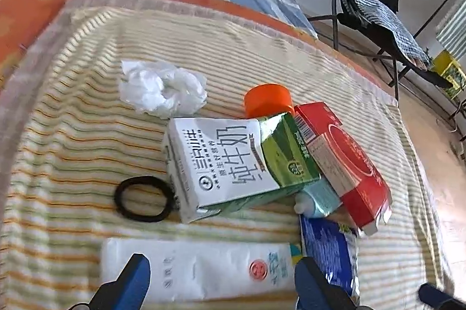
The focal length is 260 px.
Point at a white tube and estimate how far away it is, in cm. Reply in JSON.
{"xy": [202, 269], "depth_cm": 16.3}
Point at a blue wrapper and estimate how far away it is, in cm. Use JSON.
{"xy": [328, 260], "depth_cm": 18.1}
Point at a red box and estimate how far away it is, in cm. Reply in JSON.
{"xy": [345, 162], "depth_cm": 23.1}
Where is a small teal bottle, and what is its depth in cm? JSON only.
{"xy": [319, 198], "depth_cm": 22.7}
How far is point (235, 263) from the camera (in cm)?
17.2
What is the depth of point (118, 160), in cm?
18.3
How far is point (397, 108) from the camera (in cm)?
43.5
